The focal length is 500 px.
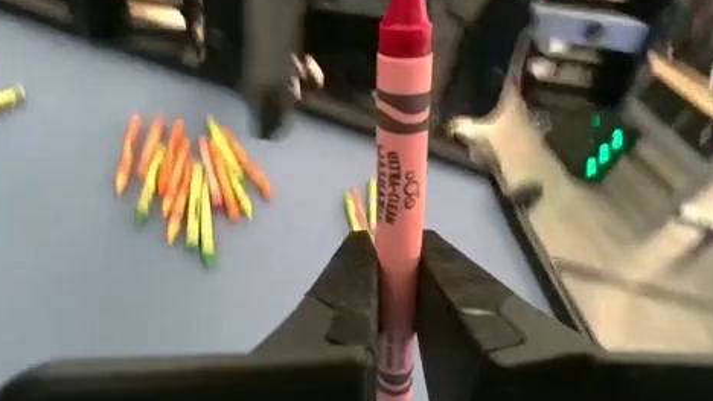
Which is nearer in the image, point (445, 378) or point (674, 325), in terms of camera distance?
point (445, 378)

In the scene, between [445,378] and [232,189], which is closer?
[445,378]

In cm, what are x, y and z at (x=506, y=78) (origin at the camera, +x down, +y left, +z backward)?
(-3.8, -4.6, -15.3)

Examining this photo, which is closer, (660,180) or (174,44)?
(174,44)

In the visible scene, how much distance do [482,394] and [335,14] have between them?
131 millimetres

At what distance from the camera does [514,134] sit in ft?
11.375

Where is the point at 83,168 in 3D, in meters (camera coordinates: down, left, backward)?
(-0.024, 0.206, -0.364)

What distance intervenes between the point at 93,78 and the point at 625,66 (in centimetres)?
44.1

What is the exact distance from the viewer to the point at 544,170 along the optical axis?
10.598 ft

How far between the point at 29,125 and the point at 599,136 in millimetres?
3446

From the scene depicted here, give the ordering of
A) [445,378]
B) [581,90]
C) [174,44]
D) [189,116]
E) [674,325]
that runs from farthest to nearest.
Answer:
[674,325]
[174,44]
[189,116]
[581,90]
[445,378]

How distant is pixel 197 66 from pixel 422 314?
1.635 ft

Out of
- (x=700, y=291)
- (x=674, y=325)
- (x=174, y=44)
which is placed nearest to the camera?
(x=174, y=44)

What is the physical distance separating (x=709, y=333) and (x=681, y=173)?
97.3 cm

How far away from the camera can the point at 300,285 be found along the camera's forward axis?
38.3 cm

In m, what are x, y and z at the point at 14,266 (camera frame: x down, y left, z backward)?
(0.039, 0.203, -0.288)

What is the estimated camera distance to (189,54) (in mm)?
520

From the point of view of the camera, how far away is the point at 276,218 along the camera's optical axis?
1.395 ft

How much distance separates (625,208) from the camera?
3364 millimetres

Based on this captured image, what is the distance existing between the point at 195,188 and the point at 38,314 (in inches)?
5.81

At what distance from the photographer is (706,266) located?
3294mm

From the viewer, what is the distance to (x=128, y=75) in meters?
0.475

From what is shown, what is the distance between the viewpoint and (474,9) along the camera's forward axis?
13.0cm
